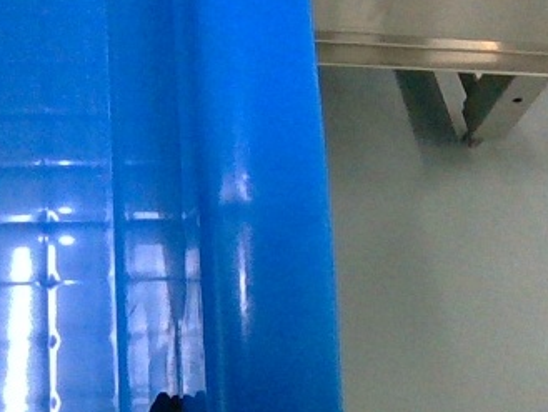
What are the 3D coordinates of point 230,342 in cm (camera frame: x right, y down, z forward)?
(-0.5, 1.5, 7.3)

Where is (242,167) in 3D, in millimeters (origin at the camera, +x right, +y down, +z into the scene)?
(-4, -4, 77)

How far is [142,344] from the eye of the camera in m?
0.219

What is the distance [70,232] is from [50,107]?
0.160 feet

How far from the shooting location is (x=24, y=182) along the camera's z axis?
0.231m

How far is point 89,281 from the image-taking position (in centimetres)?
22.4

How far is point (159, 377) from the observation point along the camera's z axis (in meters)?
0.214

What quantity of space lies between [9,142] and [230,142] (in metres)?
0.182

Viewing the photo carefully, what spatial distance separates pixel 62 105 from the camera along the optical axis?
0.244 m

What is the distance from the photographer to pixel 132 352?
0.218 meters

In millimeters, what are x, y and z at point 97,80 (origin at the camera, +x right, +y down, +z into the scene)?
(-66, -47, 250)

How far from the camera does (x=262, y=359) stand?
72 millimetres

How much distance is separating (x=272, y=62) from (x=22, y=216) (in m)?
0.171

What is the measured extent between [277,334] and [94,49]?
0.206 metres

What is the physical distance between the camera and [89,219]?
23.2cm

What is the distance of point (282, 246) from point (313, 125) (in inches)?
0.58

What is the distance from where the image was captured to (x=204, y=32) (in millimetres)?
82
